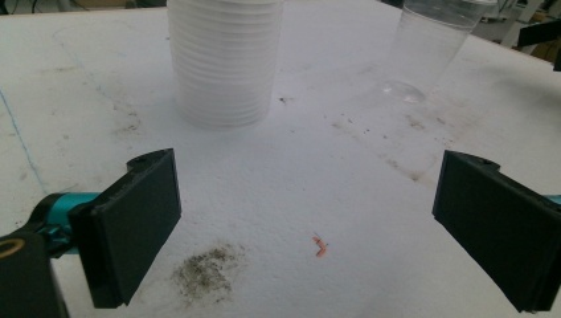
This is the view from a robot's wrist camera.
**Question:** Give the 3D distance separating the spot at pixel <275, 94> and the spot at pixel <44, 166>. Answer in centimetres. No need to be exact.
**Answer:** 17 cm

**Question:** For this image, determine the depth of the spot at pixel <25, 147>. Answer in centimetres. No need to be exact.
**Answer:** 16 cm

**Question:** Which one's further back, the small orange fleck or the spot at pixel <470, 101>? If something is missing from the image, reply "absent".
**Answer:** the spot at pixel <470, 101>

